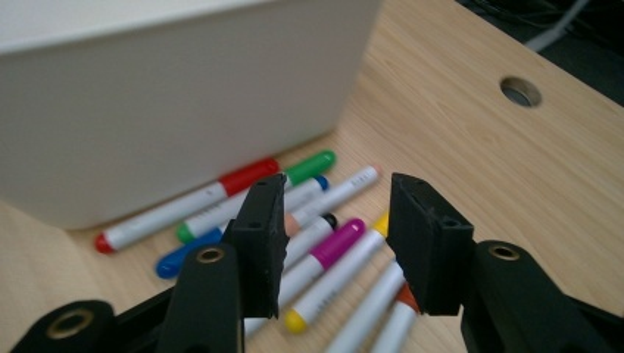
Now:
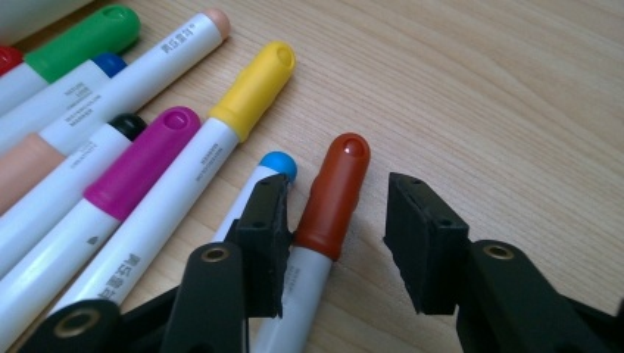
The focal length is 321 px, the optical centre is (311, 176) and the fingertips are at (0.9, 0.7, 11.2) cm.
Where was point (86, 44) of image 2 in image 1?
[312, 169]
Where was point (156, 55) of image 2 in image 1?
[348, 185]
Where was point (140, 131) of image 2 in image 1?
[335, 225]
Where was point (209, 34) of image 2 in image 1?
[374, 178]
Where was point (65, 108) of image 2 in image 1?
[301, 203]
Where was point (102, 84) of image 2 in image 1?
[320, 195]
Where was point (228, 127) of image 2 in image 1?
[382, 236]
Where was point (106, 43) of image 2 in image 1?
[320, 169]
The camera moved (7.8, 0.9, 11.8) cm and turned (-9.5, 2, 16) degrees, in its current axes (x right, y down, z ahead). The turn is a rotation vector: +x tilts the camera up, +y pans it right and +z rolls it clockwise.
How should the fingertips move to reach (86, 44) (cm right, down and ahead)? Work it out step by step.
Match in image 1: (312, 169)
Lens distortion: small
Without the rotation = (312, 169) rotated by (9.5, -2, -16) degrees = (291, 117)
Parallax in x = 291 − 86 = 205 px
Pixels from centre = 291 − 311 = -20 px
Depth = (focal length × move right − pixels from centre × move ahead) / parallax = (321 × 7.8 − (-20) × 11.8) / 205 = (2503.8 − (-236)) / 205 = 2739.8 / 205 = 13.4 cm
Right of the camera = (x − centre x) × depth / focal length = (86 − 311) × 13.4 / 321 = -9.4 cm
Down from the camera = (y − centre y) × depth / focal length = (44 − 176) × 13.4 / 321 = -5.5 cm
From the fingertips = (right, down, depth) − fingertips = (-9.4, -5.5, 13.4) − (0.9, 0.7, 11.2) = (-10.3, -6.2, 2.2) cm
Between the fingers? no
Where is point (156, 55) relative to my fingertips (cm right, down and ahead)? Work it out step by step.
Match in image 1: (348, 185)
Lens distortion: small
Without the rotation = (348, 185) rotated by (9.5, -2, -16) degrees = (331, 123)
Parallax in x = 331 − 156 = 175 px
Pixels from centre = 331 − 311 = 20 px
Depth = (focal length × move right − pixels from centre × move ahead) / parallax = (321 × 7.8 − 20 × 11.8) / 175 = (2503.8 − 236) / 175 = 2267.8 / 175 = 13.0 cm
Right of the camera = (x − centre x) × depth / focal length = (156 − 311) × 13.0 / 321 = -6.3 cm
Down from the camera = (y − centre y) × depth / focal length = (55 − 176) × 13.0 / 321 = -4.9 cm
From the fingertips = (right, down, depth) − fingertips = (-6.3, -4.9, 13.0) − (0.9, 0.7, 11.2) = (-7.2, -5.6, 1.8) cm
Between the fingers? no
